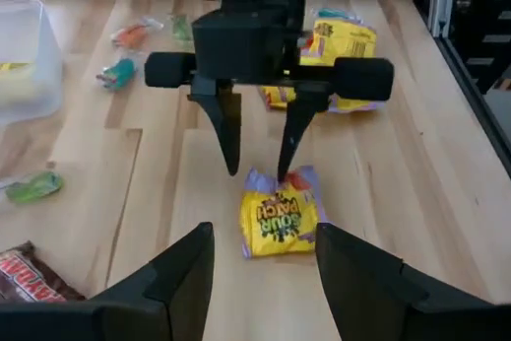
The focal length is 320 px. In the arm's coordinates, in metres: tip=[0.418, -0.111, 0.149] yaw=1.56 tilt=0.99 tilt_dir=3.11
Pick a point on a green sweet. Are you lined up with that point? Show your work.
Green sweet: at (18, 187)
Where the gripper would land if lowered straight down: (245, 330)
Gap right in the picture: about -0.205 m
Gap up in the picture: about 0.116 m
Picture right, in the arm's axes = (cos(yaw), sin(yaw)) = (cos(1.56), sin(1.56)) = (0.011, 1.000)
Picture up, in the arm's axes = (-sin(yaw), cos(yaw)) = (-1.000, 0.011)
Move = gap right * picture right + gap up * picture up = -0.205 * (0.011, 1.000) + 0.116 * (-1.000, 0.011) = (-0.118, -0.204) m
Goal = tip + move = (0.418, -0.111) + (-0.118, -0.204) = (0.300, -0.315) m
Length of the move = sqrt((-0.118)^2 + (-0.204)^2) = 0.236 m
Lined up (within 0.02 m)? 0.236 >= 0.02, so no
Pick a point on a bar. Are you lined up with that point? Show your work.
Bar: at (13, 276)
Where the gripper would land if lowered straight down: (245, 330)
Gap right in the picture: about -0.167 m
Gap up in the picture: about 0.029 m
Picture right, in the arm's axes = (cos(yaw), sin(yaw)) = (cos(1.56), sin(1.56)) = (0.011, 1.000)
Picture up, in the arm's axes = (-sin(yaw), cos(yaw)) = (-1.000, 0.011)
Move = gap right * picture right + gap up * picture up = -0.167 * (0.011, 1.000) + 0.029 * (-1.000, 0.011) = (-0.031, -0.167) m
Goal = tip + move = (0.418, -0.111) + (-0.031, -0.167) = (0.387, -0.278) m
Length of the move = sqrt((-0.031)^2 + (-0.167)^2) = 0.170 m
Lined up (within 0.02 m)? 0.170 >= 0.02, so no
